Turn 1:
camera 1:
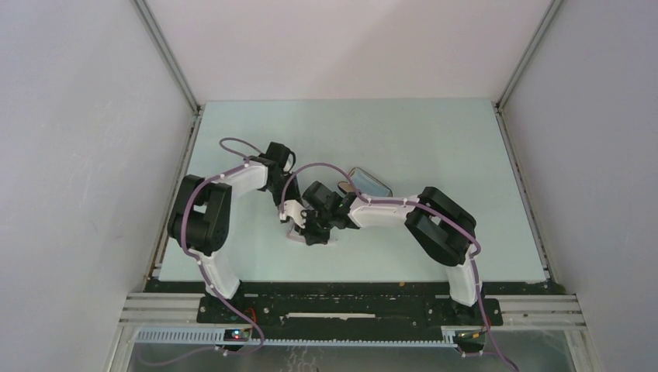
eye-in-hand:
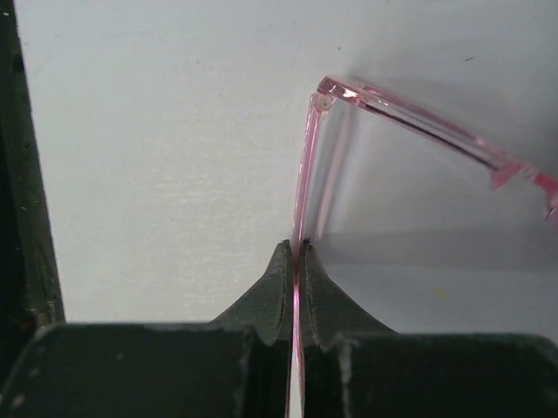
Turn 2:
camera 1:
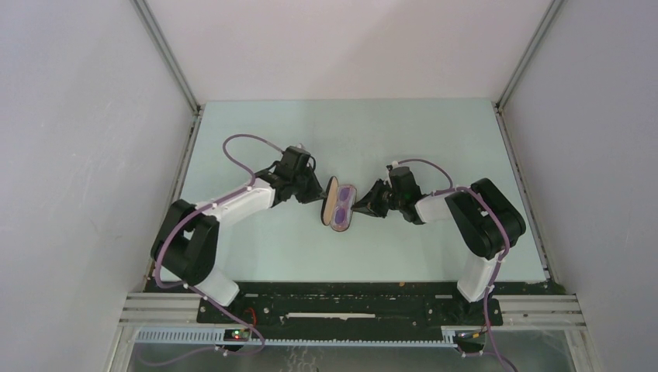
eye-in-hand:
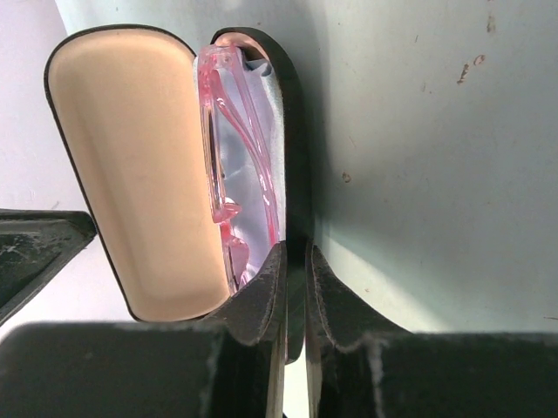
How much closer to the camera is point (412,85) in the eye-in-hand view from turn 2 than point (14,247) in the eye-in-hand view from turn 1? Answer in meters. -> 0.088 metres
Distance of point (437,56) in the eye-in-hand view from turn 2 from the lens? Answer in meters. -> 0.086 metres
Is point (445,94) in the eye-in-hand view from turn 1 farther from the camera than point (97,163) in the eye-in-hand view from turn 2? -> No
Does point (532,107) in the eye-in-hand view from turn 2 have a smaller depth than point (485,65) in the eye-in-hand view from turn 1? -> Yes
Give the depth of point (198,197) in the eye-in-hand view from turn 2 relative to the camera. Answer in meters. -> 0.181 metres
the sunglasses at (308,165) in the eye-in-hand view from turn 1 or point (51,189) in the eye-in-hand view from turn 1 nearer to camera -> The sunglasses at (308,165) in the eye-in-hand view from turn 1
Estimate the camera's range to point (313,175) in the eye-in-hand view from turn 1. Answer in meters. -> 0.146 metres
